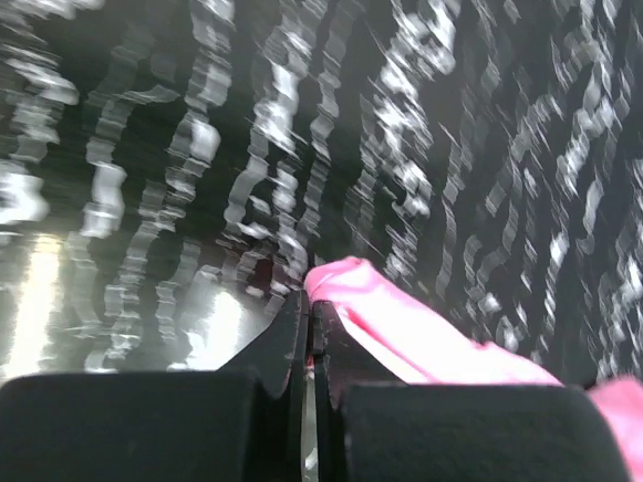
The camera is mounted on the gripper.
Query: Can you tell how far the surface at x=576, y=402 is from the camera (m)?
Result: Close to 0.034 meters.
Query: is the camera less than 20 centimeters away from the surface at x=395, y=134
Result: no
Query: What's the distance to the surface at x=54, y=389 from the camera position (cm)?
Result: It's about 3.4 centimeters away.
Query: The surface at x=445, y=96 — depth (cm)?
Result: Its depth is about 39.6 centimeters.
